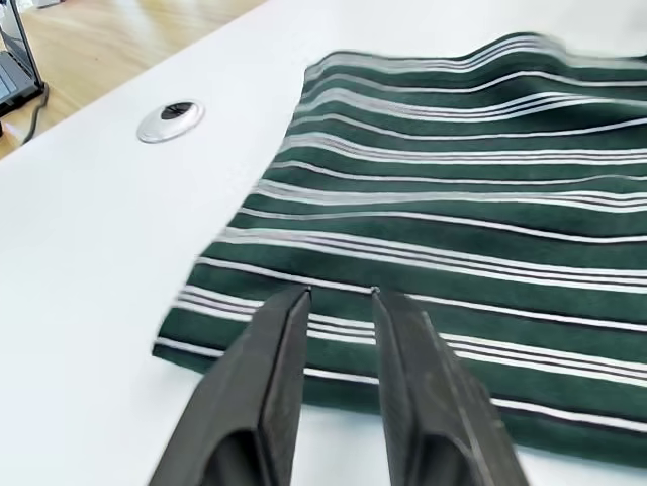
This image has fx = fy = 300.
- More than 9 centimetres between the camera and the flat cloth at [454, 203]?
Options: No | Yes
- Yes
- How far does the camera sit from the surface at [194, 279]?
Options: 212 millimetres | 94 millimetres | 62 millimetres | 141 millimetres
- 141 millimetres
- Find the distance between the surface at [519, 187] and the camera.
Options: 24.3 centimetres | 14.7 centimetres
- 14.7 centimetres
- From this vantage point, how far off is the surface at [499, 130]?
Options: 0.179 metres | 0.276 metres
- 0.179 metres
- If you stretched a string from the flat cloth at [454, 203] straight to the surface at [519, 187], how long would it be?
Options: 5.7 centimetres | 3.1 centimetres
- 3.1 centimetres
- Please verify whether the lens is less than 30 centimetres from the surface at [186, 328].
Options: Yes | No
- Yes
